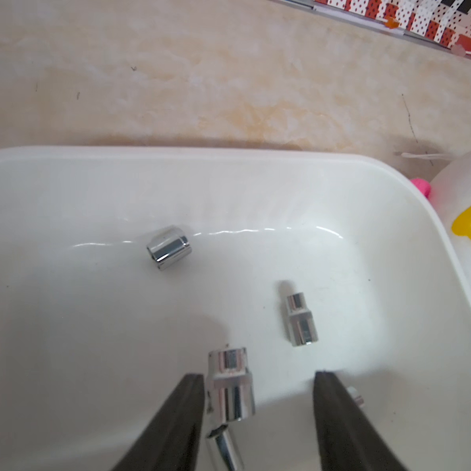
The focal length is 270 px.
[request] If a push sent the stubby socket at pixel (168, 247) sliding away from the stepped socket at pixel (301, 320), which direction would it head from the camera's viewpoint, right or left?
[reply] Left.
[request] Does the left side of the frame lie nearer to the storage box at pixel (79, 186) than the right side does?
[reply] Yes.
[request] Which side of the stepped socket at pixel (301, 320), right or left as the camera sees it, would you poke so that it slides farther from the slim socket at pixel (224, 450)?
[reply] Left.
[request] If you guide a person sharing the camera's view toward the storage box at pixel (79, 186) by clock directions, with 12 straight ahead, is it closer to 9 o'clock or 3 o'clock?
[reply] 9 o'clock.
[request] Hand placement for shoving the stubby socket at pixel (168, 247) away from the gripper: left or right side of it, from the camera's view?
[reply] Right.
